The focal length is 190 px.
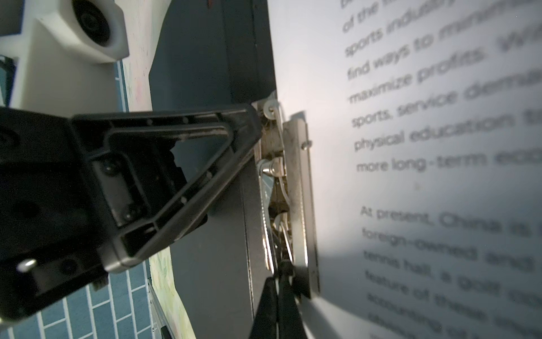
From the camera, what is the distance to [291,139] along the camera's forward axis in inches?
3.01

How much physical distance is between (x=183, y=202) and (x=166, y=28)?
17.5 centimetres

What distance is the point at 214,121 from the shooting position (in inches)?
3.61

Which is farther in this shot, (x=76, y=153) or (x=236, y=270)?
(x=236, y=270)

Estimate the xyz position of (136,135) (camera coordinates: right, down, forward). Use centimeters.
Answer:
(-6.8, -1.9, 9.2)

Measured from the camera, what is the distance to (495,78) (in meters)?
0.038

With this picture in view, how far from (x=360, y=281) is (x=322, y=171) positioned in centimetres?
3.8

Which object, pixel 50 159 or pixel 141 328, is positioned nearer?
pixel 50 159

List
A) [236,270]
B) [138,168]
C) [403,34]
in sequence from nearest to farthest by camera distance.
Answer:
[403,34] → [138,168] → [236,270]

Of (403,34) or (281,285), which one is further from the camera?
(281,285)

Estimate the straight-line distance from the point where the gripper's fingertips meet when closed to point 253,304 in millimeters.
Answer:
43

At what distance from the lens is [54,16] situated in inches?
3.49

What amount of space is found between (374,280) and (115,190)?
0.112 metres

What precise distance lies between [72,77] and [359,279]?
16.6 centimetres

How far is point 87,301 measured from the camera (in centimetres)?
48.4

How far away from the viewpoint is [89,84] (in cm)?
10.9

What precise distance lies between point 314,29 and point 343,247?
7.2 cm

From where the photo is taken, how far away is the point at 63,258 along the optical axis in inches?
2.97

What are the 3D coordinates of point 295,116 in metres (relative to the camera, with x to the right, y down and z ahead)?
(0.008, -0.023, 0.077)

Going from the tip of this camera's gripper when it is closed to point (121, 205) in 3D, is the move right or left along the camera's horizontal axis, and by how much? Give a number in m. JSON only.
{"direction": "left", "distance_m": 0.070}

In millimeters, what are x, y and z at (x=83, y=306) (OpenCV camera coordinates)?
(-487, 307, 480)

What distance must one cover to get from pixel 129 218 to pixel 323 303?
9.4 centimetres

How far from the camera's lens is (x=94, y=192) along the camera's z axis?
0.274 feet

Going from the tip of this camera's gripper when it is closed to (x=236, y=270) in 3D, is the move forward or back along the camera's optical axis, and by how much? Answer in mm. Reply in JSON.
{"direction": "forward", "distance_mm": 41}

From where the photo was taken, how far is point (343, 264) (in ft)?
0.232

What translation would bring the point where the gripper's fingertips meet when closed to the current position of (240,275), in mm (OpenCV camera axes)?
(-22, 14, 38)

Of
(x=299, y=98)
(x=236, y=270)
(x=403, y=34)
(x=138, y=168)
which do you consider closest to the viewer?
(x=403, y=34)
